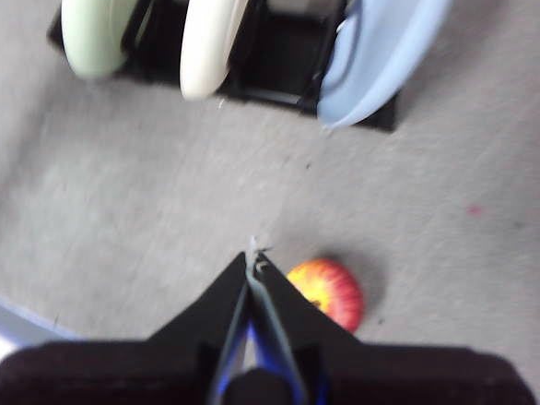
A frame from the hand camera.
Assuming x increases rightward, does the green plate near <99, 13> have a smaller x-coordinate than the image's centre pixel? yes
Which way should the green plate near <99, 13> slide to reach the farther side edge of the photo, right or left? right
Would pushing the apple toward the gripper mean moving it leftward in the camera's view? yes
